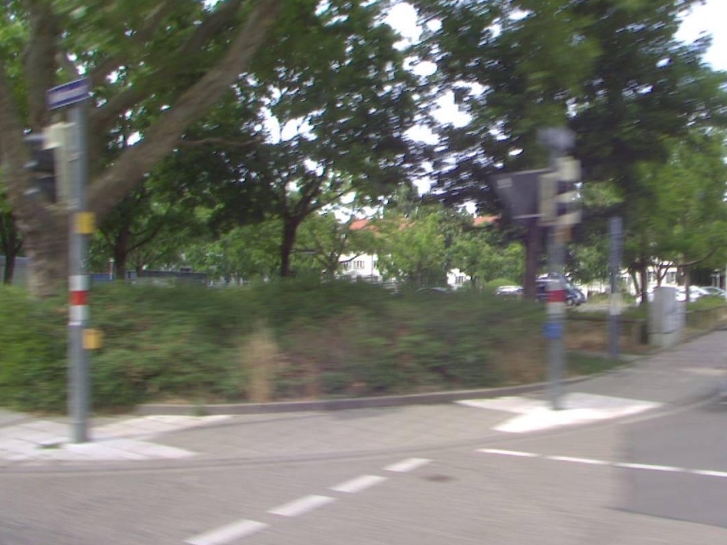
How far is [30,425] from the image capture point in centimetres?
810

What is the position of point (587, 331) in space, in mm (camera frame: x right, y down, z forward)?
(5845, 1475, 16769)

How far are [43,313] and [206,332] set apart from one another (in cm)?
197

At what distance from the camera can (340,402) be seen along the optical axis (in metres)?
8.57

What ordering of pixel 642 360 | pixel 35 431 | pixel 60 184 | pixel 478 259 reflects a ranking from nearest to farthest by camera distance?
pixel 60 184 → pixel 35 431 → pixel 642 360 → pixel 478 259

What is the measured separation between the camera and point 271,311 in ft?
40.5

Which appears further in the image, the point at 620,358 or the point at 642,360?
the point at 642,360

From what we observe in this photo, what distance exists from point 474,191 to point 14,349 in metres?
11.3

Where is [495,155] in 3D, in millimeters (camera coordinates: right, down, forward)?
(4068, -3455, 20137)

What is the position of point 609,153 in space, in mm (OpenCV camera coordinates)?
(7048, -3305, 18493)

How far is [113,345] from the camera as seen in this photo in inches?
363

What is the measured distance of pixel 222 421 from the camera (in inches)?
319

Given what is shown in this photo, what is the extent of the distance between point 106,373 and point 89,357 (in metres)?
1.16

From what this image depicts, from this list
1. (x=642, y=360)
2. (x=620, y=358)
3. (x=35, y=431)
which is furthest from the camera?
(x=642, y=360)

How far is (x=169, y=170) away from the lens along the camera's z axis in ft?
65.8

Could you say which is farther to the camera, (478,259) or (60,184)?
(478,259)

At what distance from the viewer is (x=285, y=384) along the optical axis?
863 cm

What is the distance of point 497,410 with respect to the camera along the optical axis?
337 inches

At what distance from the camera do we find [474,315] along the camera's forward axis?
9.87 m

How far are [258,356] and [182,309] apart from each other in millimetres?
1770

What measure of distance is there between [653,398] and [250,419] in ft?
18.7

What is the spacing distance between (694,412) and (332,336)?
5.02 meters

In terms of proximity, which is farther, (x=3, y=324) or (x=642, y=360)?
(x=642, y=360)
